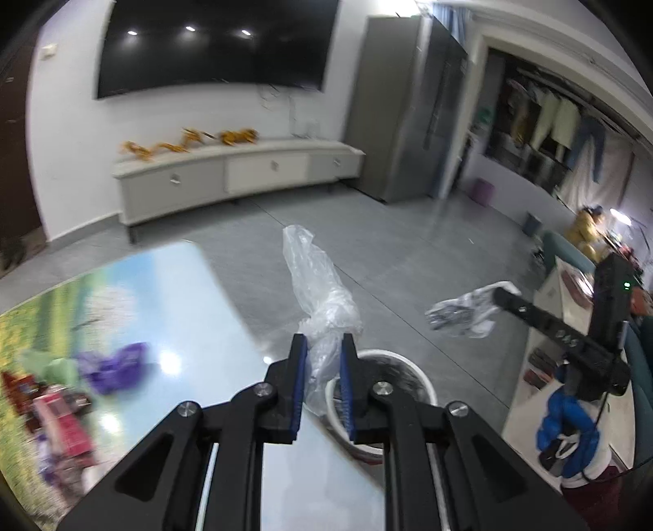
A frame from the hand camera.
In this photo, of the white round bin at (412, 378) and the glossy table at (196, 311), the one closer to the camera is the glossy table.
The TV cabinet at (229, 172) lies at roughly 1271mm from the camera.
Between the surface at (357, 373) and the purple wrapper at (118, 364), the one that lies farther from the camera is the purple wrapper at (118, 364).
